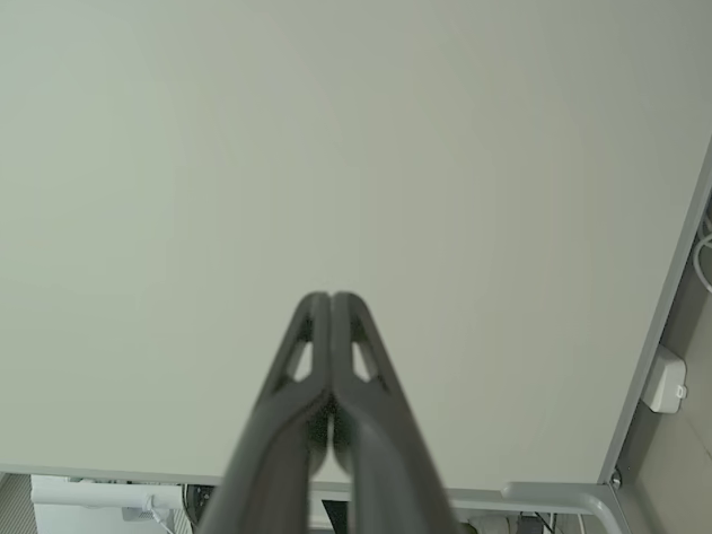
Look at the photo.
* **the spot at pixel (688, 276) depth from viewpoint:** 34.9 in
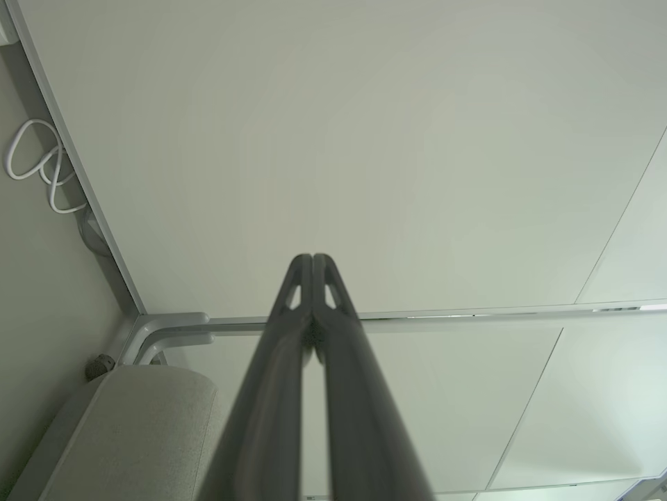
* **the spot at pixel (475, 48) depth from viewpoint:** 22.9 in
